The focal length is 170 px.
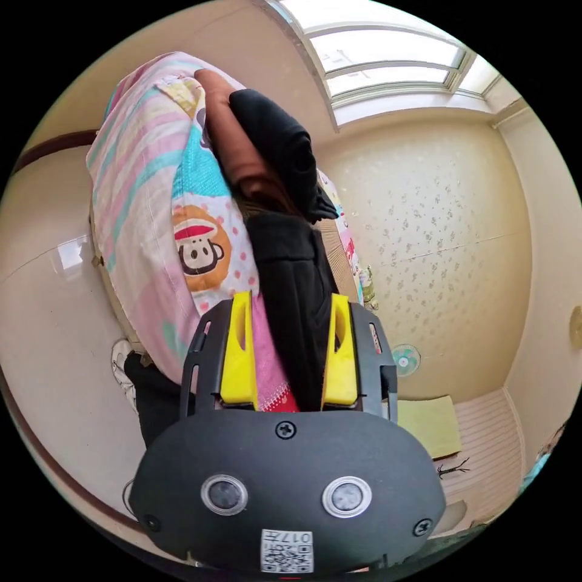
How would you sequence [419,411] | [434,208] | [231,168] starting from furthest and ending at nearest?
[419,411] → [434,208] → [231,168]

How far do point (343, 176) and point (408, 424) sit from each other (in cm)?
381.4

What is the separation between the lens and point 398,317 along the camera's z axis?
2068 mm

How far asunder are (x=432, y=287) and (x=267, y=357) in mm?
2388

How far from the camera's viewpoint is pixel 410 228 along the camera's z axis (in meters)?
1.648

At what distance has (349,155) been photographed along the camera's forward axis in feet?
5.137

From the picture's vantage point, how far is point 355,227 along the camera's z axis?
189.5 cm

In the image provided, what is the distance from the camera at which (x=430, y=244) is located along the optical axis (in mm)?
1608

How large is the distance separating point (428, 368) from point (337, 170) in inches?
124.90

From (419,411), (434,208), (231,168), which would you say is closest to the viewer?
(231,168)

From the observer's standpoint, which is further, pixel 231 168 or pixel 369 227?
pixel 369 227

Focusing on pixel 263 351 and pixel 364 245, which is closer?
pixel 263 351

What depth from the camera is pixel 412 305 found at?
1939 millimetres

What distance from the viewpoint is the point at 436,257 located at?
1.623m

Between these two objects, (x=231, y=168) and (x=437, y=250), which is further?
(x=437, y=250)

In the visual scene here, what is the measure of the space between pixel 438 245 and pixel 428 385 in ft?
7.567

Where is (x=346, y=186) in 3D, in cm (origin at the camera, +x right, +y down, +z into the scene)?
(64.4, -132.7, 174.2)

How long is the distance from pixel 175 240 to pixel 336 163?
2260mm

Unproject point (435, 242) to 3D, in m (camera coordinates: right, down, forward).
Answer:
(1.719, -0.662, 1.567)

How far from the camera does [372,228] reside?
1.822 meters

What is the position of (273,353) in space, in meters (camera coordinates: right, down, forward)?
(-0.028, 0.083, 0.244)

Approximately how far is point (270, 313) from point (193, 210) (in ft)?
0.573

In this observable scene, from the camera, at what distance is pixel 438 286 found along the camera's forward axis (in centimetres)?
172.0
